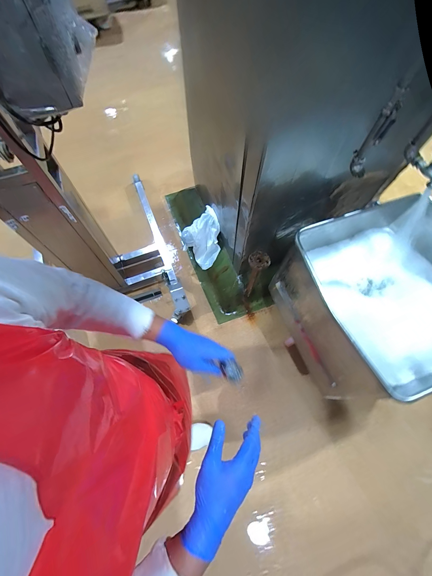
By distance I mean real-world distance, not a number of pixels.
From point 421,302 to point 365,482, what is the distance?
35.70 inches

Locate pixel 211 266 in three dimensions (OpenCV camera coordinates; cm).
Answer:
(-3.1, -13.2, 152.8)

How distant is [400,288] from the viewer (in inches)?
42.09

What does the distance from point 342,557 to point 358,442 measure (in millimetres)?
466

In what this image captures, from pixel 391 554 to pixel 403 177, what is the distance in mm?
2238

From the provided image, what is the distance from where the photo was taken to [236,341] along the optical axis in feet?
4.77

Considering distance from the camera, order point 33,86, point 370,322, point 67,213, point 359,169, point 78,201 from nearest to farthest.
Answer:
point 33,86 → point 359,169 → point 67,213 → point 370,322 → point 78,201

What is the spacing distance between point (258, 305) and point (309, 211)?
2.078 feet

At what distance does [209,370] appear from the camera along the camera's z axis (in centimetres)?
48.8

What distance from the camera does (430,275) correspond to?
1.09m

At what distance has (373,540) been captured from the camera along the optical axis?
3.620 ft

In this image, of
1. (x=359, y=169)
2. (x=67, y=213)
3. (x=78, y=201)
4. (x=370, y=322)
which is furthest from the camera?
(x=78, y=201)

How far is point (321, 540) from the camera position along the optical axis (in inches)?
43.30

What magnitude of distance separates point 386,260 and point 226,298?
0.81 metres

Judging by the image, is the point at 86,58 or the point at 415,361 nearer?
the point at 86,58

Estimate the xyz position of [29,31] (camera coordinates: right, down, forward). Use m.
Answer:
(-0.358, -0.493, 0.471)

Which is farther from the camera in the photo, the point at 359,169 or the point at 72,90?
the point at 359,169

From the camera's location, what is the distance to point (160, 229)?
5.652 ft

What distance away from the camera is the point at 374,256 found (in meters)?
1.09

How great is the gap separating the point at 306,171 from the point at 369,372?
2.290 ft

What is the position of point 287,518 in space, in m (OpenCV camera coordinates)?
(0.328, 1.061, 1.126)

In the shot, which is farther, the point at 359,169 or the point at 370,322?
the point at 370,322

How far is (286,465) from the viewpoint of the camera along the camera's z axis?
120.7 centimetres
